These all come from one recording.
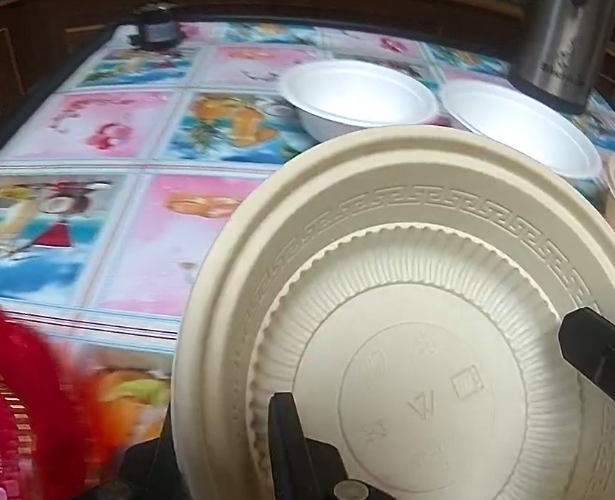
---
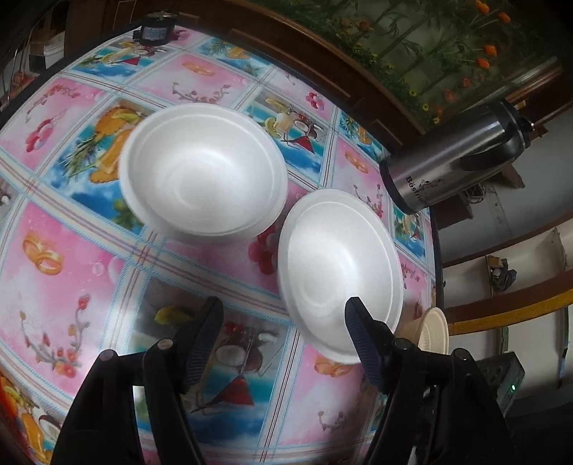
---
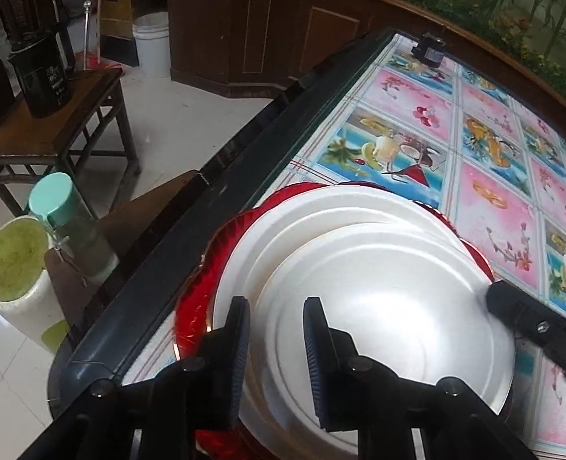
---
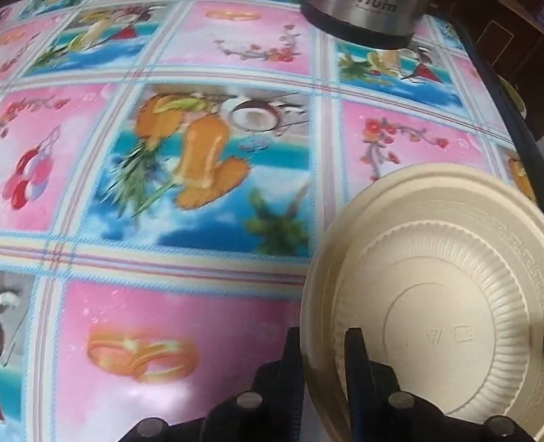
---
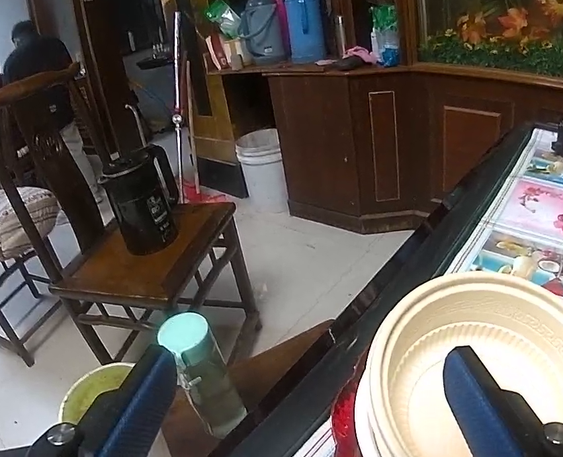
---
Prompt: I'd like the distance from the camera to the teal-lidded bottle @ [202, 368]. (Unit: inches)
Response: 17.6 inches.

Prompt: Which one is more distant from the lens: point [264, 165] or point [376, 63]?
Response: Point [264, 165].

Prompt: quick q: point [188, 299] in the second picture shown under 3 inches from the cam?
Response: No.

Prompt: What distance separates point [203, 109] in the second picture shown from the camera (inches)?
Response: 6.1 inches.

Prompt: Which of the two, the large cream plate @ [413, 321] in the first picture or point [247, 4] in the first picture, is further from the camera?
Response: Point [247, 4] in the first picture.

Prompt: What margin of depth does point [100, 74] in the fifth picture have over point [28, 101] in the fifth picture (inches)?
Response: 88.5 inches.

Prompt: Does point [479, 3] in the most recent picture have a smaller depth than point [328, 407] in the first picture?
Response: No.

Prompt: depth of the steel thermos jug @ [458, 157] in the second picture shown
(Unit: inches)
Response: 9.7 inches.

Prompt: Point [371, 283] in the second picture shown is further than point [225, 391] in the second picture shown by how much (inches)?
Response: 3.0 inches.

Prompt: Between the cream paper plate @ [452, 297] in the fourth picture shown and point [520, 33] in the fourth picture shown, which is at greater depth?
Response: Point [520, 33] in the fourth picture shown.

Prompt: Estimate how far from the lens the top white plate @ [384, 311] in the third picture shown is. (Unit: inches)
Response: 5.8 inches.

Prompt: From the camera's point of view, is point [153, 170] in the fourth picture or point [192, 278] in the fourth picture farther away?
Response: Point [153, 170] in the fourth picture.

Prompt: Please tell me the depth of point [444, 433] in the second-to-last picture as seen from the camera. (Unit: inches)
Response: 2.2 inches.

